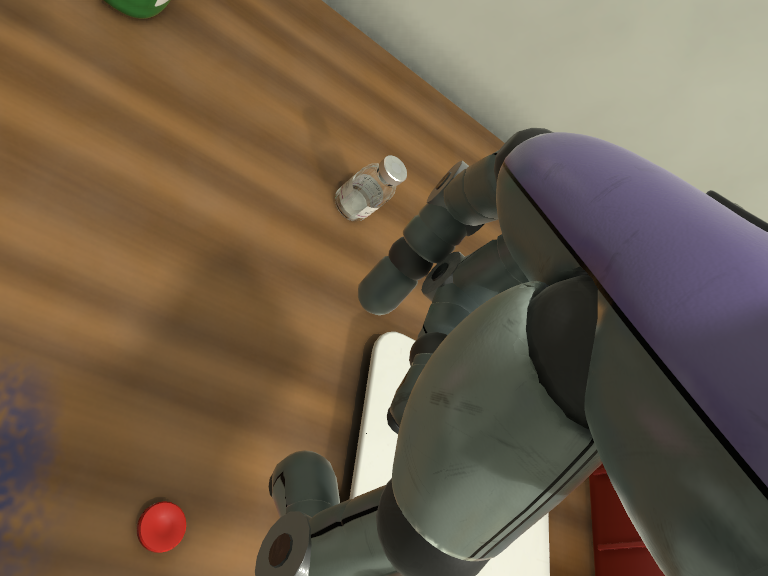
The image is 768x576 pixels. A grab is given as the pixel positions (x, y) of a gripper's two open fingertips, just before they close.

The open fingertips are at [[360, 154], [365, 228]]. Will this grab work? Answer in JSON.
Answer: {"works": true}

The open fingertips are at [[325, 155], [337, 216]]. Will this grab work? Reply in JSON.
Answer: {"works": false, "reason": "misses"}

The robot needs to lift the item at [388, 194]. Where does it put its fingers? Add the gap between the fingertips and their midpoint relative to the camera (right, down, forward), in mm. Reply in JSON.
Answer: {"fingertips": [[344, 163], [388, 219]], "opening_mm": 51, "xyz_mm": [-12, -69, 428]}

